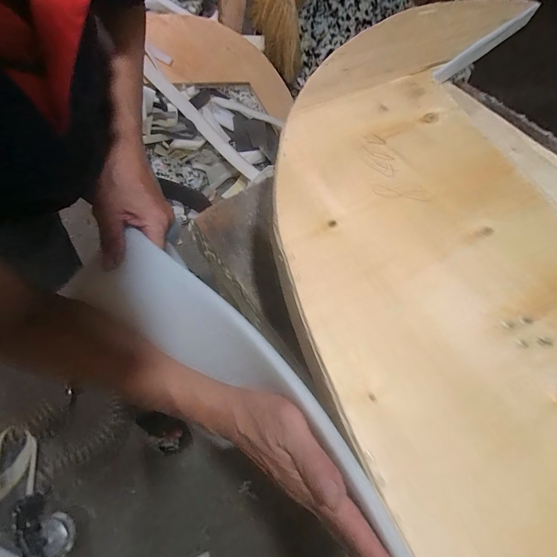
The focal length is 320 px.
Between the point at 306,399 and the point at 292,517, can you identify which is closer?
the point at 306,399

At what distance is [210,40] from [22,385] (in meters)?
1.63

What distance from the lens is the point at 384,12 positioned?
1.36 metres

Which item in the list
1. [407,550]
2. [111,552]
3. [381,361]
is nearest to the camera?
[407,550]

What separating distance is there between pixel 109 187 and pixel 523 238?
42.3cm

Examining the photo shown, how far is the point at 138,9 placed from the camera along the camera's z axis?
338mm

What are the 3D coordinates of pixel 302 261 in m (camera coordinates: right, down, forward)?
(0.022, -0.018, 0.307)

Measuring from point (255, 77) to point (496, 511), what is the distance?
168.1cm

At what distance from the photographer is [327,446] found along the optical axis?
0.24 meters

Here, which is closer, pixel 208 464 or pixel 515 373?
pixel 515 373

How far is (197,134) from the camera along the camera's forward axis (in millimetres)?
1360

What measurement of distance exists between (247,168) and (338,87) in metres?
0.94

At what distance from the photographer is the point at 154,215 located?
0.31 m

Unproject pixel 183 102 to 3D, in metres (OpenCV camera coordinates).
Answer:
(-0.414, -0.762, 1.292)

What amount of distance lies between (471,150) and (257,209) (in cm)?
29.4

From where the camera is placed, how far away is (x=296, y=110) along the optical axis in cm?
40.1

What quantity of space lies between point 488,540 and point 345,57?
561 millimetres

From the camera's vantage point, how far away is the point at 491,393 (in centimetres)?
27.3

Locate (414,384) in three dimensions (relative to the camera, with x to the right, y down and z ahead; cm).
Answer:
(10.6, 8.3, 26.9)

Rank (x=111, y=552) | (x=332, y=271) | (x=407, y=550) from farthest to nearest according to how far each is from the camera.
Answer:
(x=111, y=552), (x=332, y=271), (x=407, y=550)

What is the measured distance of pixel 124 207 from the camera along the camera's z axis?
30.3 centimetres

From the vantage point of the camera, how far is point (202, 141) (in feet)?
4.51

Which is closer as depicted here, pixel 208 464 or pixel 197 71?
pixel 208 464
